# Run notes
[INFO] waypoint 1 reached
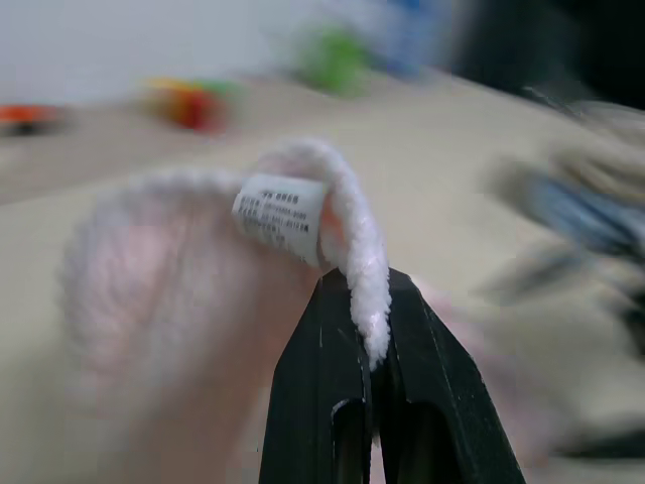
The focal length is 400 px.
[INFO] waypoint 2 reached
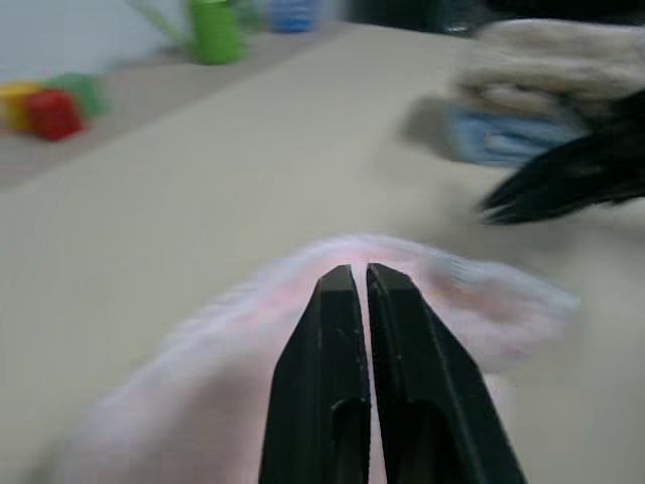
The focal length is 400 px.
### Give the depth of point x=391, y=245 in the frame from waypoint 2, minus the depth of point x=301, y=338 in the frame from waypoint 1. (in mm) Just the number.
167

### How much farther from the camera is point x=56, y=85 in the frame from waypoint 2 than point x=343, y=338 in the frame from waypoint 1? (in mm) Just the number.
358

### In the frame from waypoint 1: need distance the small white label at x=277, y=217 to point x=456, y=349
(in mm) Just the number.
51

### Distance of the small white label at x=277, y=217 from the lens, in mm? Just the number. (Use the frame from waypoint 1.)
96

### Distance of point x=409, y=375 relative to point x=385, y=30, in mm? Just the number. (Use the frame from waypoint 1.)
890

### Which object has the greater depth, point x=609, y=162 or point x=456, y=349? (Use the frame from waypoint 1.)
point x=609, y=162

